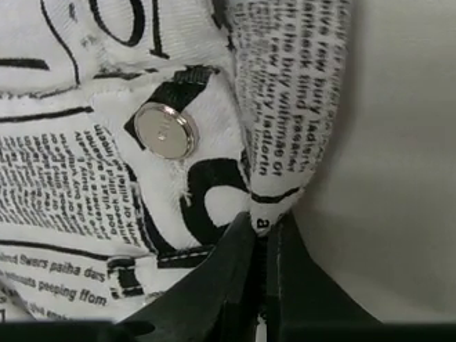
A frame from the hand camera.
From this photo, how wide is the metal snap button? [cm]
1.9
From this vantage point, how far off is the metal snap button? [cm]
14.8
